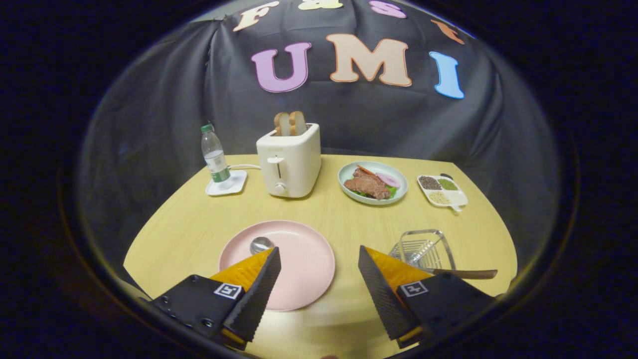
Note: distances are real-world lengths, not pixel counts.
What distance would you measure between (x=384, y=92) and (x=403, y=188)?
0.467 meters

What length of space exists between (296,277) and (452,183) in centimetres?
55.9

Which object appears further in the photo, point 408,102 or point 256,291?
point 408,102

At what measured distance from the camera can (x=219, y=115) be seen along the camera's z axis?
696 mm

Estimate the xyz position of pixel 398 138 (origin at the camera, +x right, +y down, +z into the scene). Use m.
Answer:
(0.341, -0.245, 0.658)

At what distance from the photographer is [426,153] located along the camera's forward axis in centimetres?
66.0

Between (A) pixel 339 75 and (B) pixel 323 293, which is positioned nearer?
(B) pixel 323 293

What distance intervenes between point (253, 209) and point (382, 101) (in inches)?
26.22

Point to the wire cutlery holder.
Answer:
(423, 247)

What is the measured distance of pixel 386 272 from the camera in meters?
0.091

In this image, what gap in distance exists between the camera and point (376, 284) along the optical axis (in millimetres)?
87

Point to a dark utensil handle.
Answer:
[465, 273]

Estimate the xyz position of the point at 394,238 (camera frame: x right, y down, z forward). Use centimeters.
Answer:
(15.4, 13.0, 31.2)

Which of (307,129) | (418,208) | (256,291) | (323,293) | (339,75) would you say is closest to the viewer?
(256,291)

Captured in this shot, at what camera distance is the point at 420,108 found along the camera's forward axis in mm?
543

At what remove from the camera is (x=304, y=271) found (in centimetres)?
24.8

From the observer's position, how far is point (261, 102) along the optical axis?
2.113ft

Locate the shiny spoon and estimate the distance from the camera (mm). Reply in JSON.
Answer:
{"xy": [260, 245], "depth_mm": 282}

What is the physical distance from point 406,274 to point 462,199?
464 mm

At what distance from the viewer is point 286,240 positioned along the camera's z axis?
1.010ft
